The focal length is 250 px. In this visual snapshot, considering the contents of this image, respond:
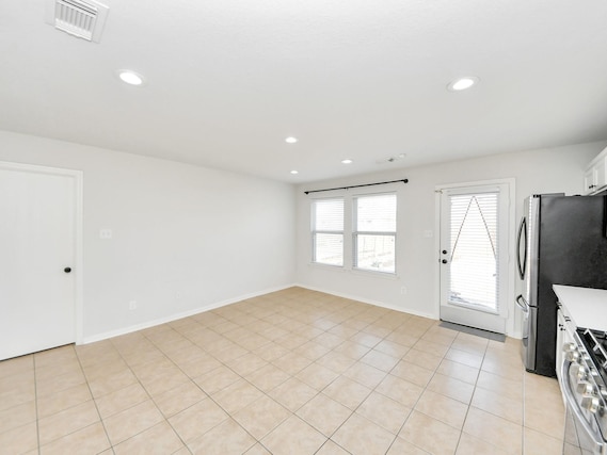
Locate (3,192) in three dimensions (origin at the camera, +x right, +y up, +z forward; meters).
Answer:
(-3.28, 0.39, 2.78)

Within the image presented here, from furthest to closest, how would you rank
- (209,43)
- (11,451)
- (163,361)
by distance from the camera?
1. (163,361)
2. (11,451)
3. (209,43)

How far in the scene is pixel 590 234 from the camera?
89.1 inches

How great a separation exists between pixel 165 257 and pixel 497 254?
15.9ft

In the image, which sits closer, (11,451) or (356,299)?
(11,451)

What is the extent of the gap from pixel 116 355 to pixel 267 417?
210 cm

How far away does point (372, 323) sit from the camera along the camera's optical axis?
12.4ft

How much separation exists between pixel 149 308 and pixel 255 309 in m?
1.61

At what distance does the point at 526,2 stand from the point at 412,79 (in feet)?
2.10

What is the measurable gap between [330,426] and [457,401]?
1.16 meters

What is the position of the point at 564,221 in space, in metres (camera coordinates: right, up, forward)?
(2.54, 0.06, 2.36)

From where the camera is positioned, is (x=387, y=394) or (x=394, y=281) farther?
(x=394, y=281)

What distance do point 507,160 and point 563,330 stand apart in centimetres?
228

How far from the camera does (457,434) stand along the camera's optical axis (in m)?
1.79

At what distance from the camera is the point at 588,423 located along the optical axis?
1.06m

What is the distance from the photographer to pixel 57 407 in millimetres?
2088

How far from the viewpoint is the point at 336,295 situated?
523cm

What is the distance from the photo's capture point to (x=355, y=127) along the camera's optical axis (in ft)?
8.26

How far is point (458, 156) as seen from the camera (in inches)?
137

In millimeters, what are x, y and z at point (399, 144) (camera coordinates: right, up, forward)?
(1188, 1022, 3033)

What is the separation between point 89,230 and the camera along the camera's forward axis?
3224mm

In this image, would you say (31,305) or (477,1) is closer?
(477,1)

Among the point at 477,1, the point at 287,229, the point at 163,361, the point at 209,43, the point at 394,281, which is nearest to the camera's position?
the point at 477,1
